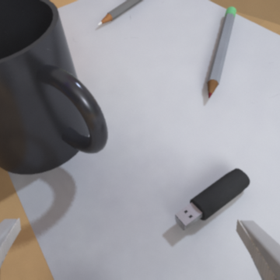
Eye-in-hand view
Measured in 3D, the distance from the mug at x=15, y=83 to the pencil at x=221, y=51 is 6.6 inches.
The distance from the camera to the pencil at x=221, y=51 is 10.1 inches.
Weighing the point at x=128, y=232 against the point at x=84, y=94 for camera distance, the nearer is the point at x=84, y=94.
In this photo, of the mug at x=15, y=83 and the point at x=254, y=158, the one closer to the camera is the mug at x=15, y=83.
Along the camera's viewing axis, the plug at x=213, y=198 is 6.6 inches out.
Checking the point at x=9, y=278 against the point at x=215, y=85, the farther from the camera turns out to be the point at x=215, y=85.
